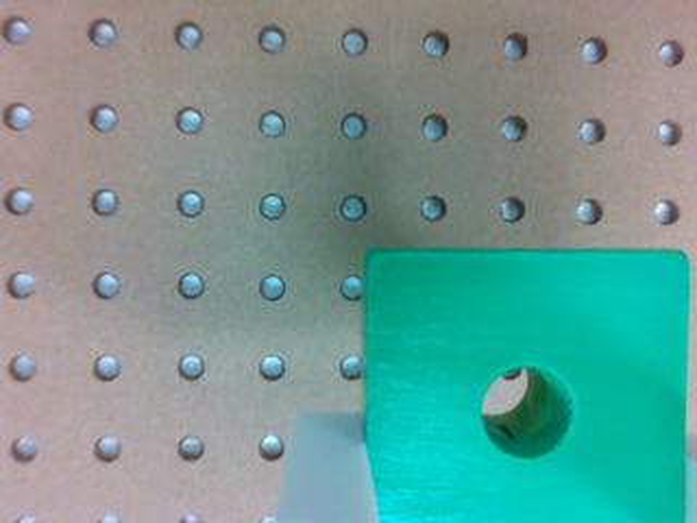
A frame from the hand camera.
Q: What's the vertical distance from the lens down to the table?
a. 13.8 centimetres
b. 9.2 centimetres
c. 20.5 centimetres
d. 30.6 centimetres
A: c.
